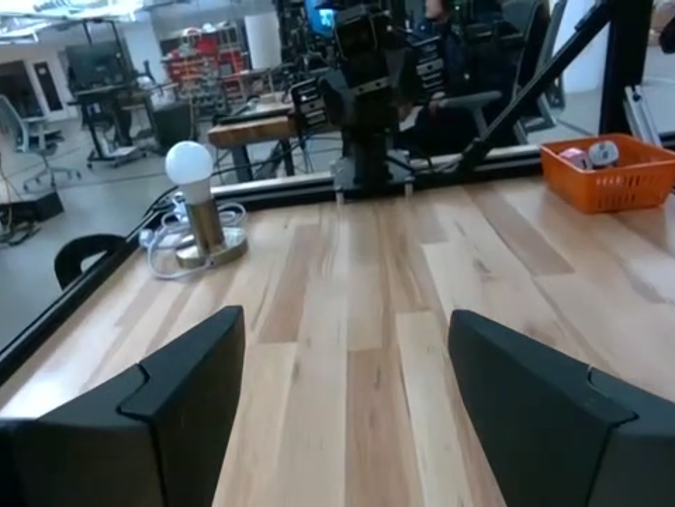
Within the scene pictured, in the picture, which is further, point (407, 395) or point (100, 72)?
point (100, 72)

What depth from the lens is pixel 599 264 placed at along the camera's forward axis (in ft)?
1.500

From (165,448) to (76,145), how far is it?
5.066 meters

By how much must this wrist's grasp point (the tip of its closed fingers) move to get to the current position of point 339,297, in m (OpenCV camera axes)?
(-0.001, 0.025, 0.355)

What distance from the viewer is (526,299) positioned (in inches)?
16.48

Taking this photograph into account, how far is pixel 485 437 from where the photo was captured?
93 mm

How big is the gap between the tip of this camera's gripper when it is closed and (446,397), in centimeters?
23.9

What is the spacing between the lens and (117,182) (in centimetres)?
428.5

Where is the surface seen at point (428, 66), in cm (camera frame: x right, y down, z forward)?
(10.3, -21.5, 53.3)

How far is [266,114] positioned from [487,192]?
1004 mm

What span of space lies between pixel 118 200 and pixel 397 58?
375.4cm

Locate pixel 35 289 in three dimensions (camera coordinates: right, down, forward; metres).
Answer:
(-1.678, 0.199, 2.409)

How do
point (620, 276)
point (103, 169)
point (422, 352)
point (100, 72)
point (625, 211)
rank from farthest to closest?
point (103, 169) → point (100, 72) → point (625, 211) → point (620, 276) → point (422, 352)

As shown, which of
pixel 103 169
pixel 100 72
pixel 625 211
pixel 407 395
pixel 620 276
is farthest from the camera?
pixel 103 169

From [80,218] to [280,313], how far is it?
359.9 centimetres

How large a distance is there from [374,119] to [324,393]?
1.556ft

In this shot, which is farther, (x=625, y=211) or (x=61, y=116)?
(x=61, y=116)

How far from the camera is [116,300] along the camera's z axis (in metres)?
0.527

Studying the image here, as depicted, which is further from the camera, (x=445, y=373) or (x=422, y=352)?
(x=422, y=352)

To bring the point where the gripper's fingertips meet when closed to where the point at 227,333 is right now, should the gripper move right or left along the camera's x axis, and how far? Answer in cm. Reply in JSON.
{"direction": "left", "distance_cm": 2.4}

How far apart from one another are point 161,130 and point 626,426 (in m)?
4.637

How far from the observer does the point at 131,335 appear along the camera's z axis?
45.1cm

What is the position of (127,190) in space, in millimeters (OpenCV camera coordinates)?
(-1876, -559, 3939)

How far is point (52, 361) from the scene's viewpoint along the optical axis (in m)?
0.427

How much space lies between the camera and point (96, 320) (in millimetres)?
489

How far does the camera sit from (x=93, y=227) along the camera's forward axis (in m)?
3.232

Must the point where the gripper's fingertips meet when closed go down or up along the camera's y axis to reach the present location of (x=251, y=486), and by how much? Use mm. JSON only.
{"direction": "down", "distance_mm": 123}
